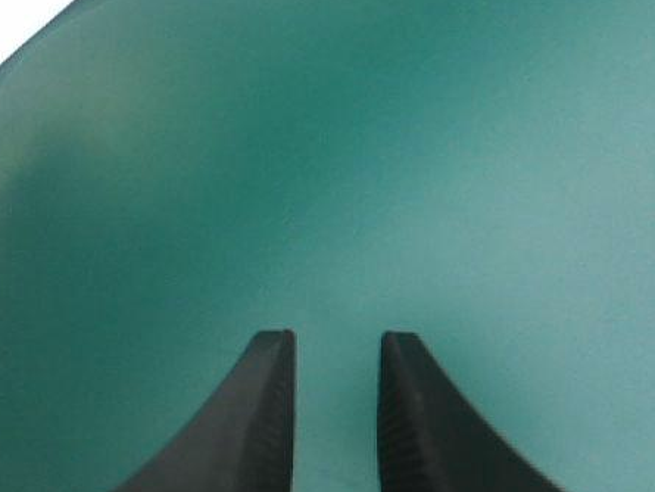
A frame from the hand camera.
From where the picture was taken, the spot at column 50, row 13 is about 306 mm away.
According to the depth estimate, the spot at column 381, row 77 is 285 mm from the camera.
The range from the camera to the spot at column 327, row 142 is 284 mm.
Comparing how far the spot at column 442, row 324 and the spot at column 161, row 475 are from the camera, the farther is the spot at column 442, row 324.
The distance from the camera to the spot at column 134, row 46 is 300 mm.
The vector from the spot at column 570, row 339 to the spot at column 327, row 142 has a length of 116 mm.
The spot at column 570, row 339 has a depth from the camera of 265 mm.
